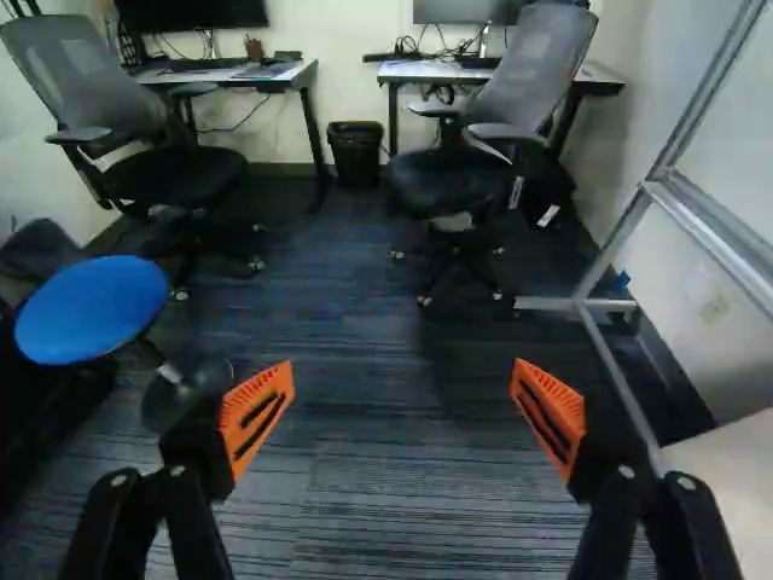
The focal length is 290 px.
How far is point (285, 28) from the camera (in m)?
1.673
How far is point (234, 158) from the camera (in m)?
1.308
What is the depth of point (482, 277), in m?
1.439
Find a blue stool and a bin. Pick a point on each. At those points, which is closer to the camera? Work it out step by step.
Blue stool: at (92, 309), depth ≈ 65.8 cm
Bin: at (356, 154), depth ≈ 195.7 cm
Comparison: 65.8 < 195.7
Closer: blue stool
